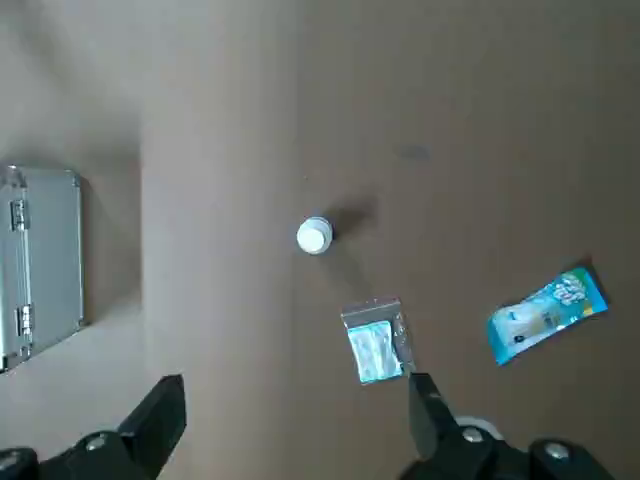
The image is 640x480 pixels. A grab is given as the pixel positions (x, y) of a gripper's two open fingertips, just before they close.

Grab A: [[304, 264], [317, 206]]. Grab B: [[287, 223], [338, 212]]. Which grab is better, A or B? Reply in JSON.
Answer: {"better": "A", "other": "slips"}

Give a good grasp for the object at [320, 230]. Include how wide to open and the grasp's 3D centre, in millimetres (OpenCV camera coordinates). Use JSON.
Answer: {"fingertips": [[295, 222], [335, 248]], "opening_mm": 63, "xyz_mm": [-8, -8, 508]}

